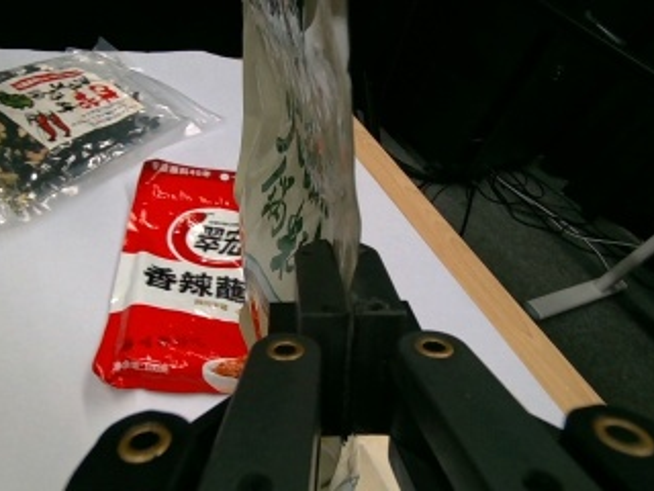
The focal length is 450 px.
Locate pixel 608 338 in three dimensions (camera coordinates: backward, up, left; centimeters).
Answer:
(-150.7, -30.3, -91.2)

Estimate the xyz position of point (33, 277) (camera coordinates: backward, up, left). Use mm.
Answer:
(-321, -24, 223)

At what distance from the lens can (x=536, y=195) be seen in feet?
6.420

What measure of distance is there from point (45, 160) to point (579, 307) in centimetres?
164.7

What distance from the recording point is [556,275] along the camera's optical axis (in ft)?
5.424

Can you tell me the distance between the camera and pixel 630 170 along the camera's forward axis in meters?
1.831

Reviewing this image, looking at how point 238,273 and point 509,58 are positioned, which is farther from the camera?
point 509,58

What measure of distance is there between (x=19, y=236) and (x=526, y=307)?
1452 mm

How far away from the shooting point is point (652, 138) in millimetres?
1740

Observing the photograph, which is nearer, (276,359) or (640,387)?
(276,359)

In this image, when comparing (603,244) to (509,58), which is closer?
(509,58)

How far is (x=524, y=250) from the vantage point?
1692 millimetres

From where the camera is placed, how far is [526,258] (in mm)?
1665

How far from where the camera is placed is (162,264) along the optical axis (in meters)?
0.356

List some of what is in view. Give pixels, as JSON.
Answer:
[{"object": "packet", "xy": [297, 154]}]

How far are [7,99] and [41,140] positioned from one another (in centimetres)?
6.1

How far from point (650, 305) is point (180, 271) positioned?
1.870m

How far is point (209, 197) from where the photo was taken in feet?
1.334
